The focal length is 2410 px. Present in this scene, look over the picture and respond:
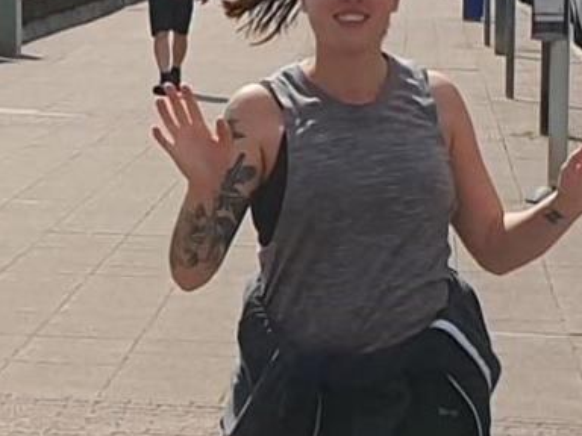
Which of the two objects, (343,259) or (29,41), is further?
(29,41)

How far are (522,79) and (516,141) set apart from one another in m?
7.05

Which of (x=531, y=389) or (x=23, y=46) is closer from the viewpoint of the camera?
(x=531, y=389)

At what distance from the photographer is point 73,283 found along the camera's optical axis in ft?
37.9

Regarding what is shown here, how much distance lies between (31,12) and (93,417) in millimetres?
21783

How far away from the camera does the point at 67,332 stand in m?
10.3

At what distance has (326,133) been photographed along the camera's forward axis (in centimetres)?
443

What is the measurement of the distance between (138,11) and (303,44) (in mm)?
10595

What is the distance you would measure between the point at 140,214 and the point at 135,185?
139 cm

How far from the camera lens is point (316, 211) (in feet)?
14.4

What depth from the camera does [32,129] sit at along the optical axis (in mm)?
18735

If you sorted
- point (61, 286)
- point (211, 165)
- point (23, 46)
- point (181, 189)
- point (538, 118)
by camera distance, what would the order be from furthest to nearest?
point (23, 46) > point (538, 118) > point (181, 189) > point (61, 286) > point (211, 165)

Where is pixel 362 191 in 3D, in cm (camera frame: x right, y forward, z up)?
(13, 439, 5)

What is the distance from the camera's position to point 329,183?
4.39 m

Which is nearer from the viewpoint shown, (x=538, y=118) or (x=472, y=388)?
(x=472, y=388)

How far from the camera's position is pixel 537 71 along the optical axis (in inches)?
1069

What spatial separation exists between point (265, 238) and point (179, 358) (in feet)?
17.6

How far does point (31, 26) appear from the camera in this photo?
98.6 feet

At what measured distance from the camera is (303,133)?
4.43m

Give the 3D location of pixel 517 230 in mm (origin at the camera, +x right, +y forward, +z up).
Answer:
(431, 4592, -25)

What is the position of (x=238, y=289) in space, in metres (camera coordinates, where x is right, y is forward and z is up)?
(-0.25, 11.60, -0.35)

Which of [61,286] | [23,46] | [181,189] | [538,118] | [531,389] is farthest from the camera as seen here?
[23,46]

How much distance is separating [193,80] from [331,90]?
20285 millimetres
